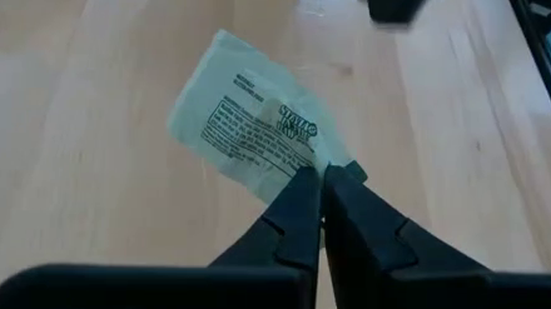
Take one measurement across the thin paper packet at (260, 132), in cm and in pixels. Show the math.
Real size ~ 3.2 cm
Opposite edges: (230, 176), (295, 81)
Size in pixels = sqrt((295 - 230)**2 + (176 - 81)**2) = 115 px
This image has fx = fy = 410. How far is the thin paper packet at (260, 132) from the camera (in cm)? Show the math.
Depth = focal length * real size / size in pixels = 410 * 3.2 / 115 = 11.4 cm
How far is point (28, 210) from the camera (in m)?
0.18
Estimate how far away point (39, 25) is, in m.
0.23
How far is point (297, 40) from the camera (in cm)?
30.2
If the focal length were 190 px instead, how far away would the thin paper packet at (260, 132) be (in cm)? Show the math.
Depth = focal length * real size / size in pixels = 190 * 3.2 / 115 = 5.3 cm
